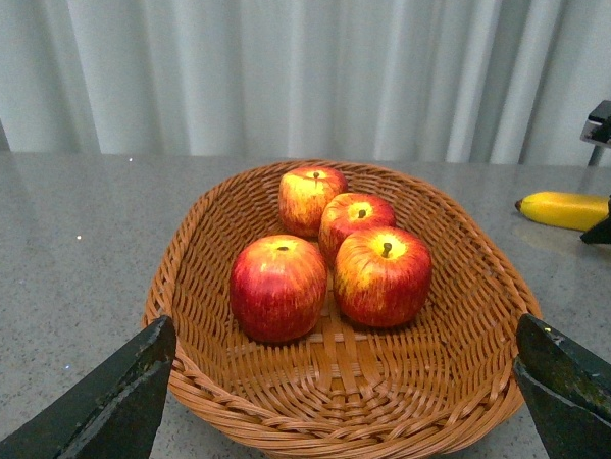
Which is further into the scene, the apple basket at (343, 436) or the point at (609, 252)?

the point at (609, 252)

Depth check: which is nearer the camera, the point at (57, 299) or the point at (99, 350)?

the point at (99, 350)

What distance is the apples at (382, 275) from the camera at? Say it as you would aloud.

twenty-seven centimetres

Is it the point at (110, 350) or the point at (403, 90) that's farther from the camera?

the point at (403, 90)

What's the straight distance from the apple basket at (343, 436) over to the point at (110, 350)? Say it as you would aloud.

twenty centimetres

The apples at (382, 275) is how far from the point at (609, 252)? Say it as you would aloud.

thirty-two centimetres

